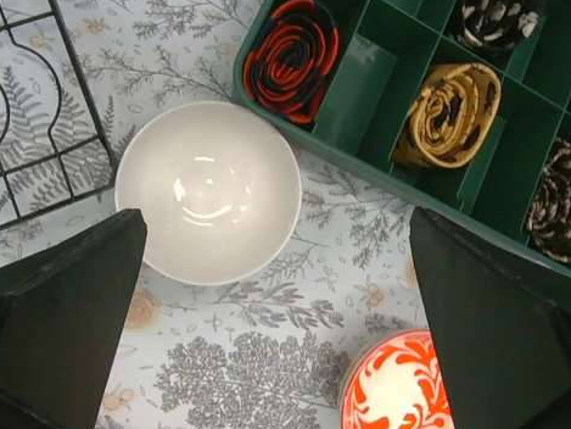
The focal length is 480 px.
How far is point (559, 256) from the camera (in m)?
0.351
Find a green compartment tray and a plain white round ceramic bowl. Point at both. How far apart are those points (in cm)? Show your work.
Green compartment tray: pixel (360, 92), depth: about 39.6 cm
Plain white round ceramic bowl: pixel (208, 191), depth: about 36.5 cm
Offset in the image plane: about 14.5 cm
Depth offset = 39.6 - 36.5 = 3.1 cm
Straight-line distance = sqrt(offset in the image plane^2 + depth offset^2) = sqrt(14.5^2 + 3.1^2) = 14.8 cm
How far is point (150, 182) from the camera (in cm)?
31.9
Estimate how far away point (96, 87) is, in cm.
35.0
